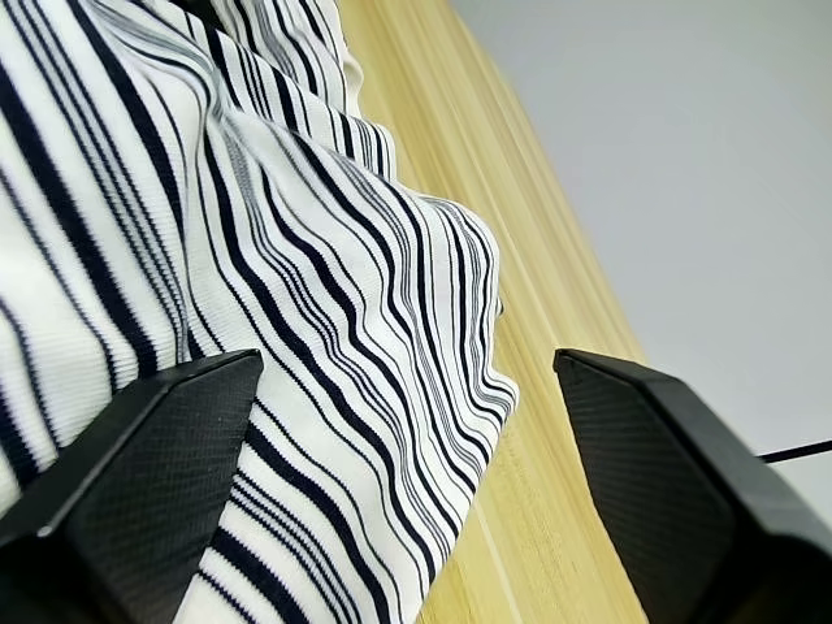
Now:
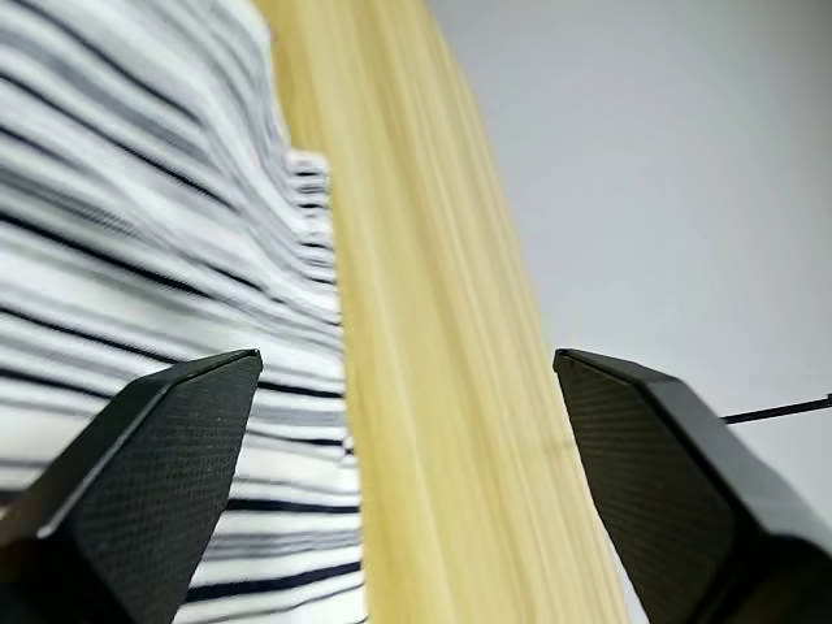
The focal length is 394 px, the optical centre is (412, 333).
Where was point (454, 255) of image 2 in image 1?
[545, 351]
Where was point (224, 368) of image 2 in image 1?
on the gripper
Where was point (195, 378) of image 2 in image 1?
on the gripper
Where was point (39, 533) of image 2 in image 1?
on the gripper
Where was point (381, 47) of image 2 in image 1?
[405, 100]
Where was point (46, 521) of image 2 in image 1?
on the gripper
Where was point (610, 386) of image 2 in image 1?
on the gripper
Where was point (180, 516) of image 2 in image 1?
on the gripper
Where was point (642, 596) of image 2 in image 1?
on the gripper
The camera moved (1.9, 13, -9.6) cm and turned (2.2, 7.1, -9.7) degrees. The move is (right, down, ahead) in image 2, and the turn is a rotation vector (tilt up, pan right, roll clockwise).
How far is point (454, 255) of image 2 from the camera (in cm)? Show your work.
Match in image 1: (545, 351)
Lens distortion: small
Corrected for the turn = (545, 351) rotated by (-2.2, -7.1, 9.7) degrees = (487, 383)
Shift in y = 383 − 255 = 128 px
Pixels from centre = 383 − 333 = 50 px
Depth = (focal length × move down − pixels from centre × move ahead) / shift = (394 × 13 − 50 × (-9.6)) / 128 = (5122 − (-480)) / 128 = 5602 / 128 = 43.8 cm
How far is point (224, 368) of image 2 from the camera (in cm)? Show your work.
Match in image 1: it moves with the camera, so can't triangulate
Estimated depth ≈ 8.3 cm
